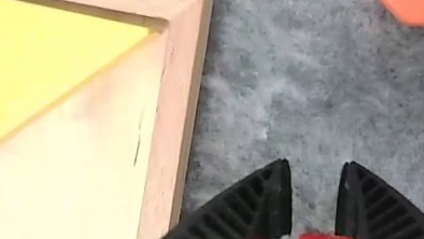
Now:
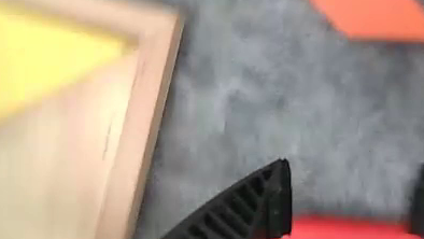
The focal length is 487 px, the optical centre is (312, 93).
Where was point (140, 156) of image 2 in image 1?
[174, 166]
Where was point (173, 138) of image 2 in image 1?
[210, 144]
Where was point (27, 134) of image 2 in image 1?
[50, 143]
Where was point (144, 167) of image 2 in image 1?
[179, 178]
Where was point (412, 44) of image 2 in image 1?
out of view
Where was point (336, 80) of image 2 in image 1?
[392, 75]
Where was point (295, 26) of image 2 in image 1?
[344, 15]
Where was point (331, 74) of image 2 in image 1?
[387, 69]
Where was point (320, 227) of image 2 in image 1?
out of view
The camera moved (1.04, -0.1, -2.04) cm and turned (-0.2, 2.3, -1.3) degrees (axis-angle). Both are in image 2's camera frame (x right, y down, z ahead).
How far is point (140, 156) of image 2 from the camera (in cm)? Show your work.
Same point in image 1: (174, 166)
Lens distortion: small
With the camera's turn undone = (174, 166) rotated by (0.2, -2.3, 1.3) degrees = (151, 162)
Shift in x = 151 - 140 = 11 px
Pixels from centre = 151 - 312 = -161 px
Depth = (focal length · move right - pixels from centre · move ahead) / shift = (487 · 1.04 - (-161) · (-2.04)) / 11 = (506.48 - 328.44) / 11 = 178.04 / 11 = 16.2 cm
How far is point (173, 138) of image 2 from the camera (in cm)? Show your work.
Same point in image 1: (210, 144)
Lens distortion: small
With the camera's turn undone = (210, 144) rotated by (0.2, -2.3, 1.3) degrees = (188, 140)
Shift in x = 188 - 173 = 15 px
Pixels from centre = 188 - 312 = -124 px
Depth = (focal length · move right - pixels from centre · move ahead) / shift = (487 · 1.04 - (-124) · (-2.04)) / 15 = (506.48 - 252.96) / 15 = 253.52 / 15 = 16.9 cm
